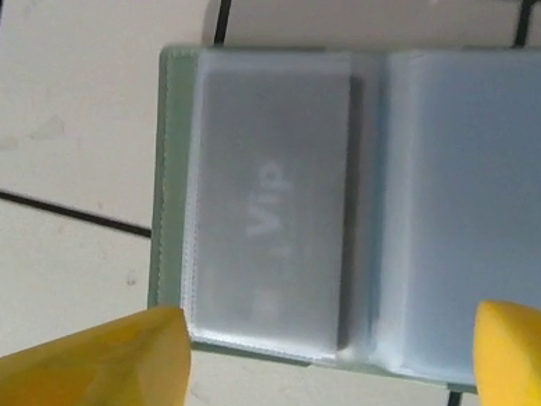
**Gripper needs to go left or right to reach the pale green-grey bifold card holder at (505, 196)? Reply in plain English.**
For alignment with the pale green-grey bifold card holder at (505, 196), the direction of travel is right.

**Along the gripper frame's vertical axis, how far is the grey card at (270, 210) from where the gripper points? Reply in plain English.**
The gripper's vertical error to the grey card at (270, 210), expressed in its own frame, is 1.1 in down.

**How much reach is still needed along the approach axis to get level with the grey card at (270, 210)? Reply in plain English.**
Depth-wise, along the approach, the grey card at (270, 210) lies in front of the fingers by 3.1 in.

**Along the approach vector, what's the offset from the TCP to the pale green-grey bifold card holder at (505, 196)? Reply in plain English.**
Moving straight along its axis, the tool tip reaches the level of the pale green-grey bifold card holder at (505, 196) after 2.5 in.

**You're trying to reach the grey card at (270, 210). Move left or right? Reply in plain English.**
Relative to my fingers, the grey card at (270, 210) is on my left.

